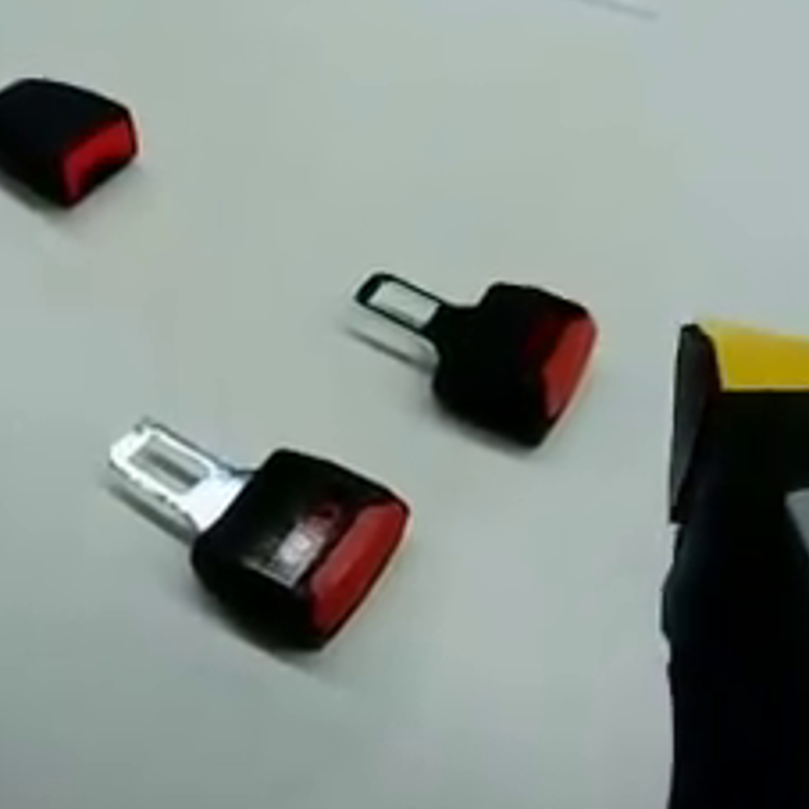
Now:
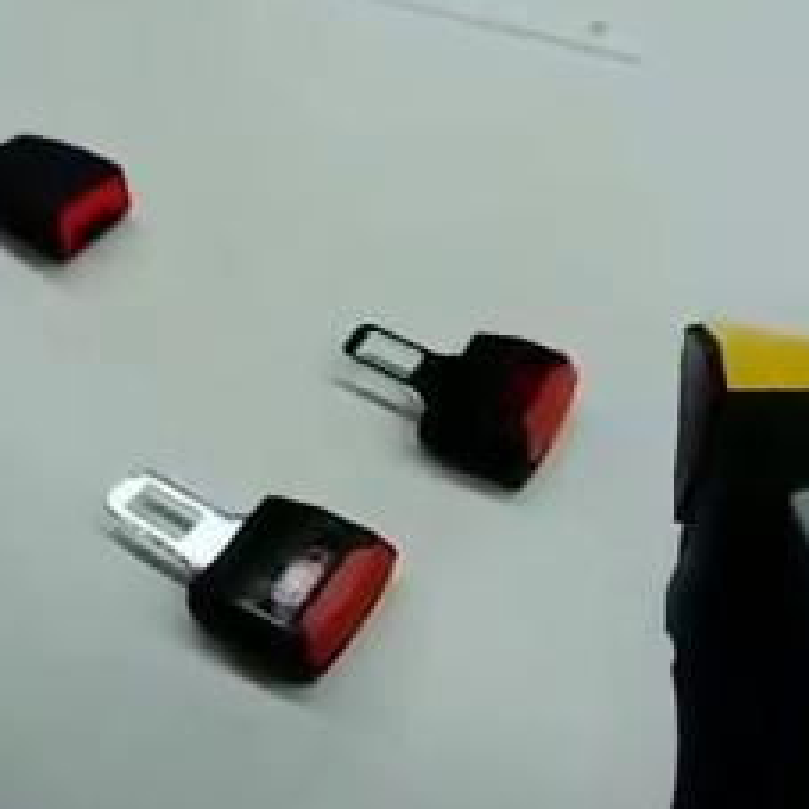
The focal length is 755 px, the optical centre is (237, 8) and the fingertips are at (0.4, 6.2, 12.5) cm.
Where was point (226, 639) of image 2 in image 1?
[230, 601]
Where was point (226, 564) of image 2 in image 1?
[231, 522]
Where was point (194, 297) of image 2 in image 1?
[201, 243]
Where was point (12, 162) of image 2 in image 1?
[17, 105]
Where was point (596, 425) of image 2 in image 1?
[616, 381]
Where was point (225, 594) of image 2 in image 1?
[231, 553]
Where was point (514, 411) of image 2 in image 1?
[533, 364]
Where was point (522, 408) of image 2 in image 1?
[540, 360]
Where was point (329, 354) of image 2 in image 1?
[340, 303]
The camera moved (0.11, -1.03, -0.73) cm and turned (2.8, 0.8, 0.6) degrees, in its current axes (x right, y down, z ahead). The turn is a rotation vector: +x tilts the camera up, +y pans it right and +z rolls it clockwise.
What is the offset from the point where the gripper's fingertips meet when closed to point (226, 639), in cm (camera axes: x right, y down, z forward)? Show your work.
Match in image 1: (230, 601)
Lens distortion: too large to triangulate
Depth by eye: about 15.8 cm
Right of the camera: about -0.3 cm
Down from the camera: about 17.9 cm
Offset = (right, down, depth) - fingertips = (-0.3, 17.9, 15.8) - (0.4, 6.2, 12.5) = (-0.7, 11.7, 3.3) cm
Would closing now pinch that exact spot? no
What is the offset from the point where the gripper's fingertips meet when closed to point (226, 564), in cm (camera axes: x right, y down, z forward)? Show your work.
Match in image 1: (231, 522)
Lens distortion: too large to triangulate
Depth by eye: about 16.8 cm
Right of the camera: about -0.3 cm
Down from the camera: about 15.5 cm
Offset = (right, down, depth) - fingertips = (-0.3, 15.5, 16.8) - (0.4, 6.2, 12.5) = (-0.7, 9.3, 4.3) cm
Would closing now pinch that exact spot? no
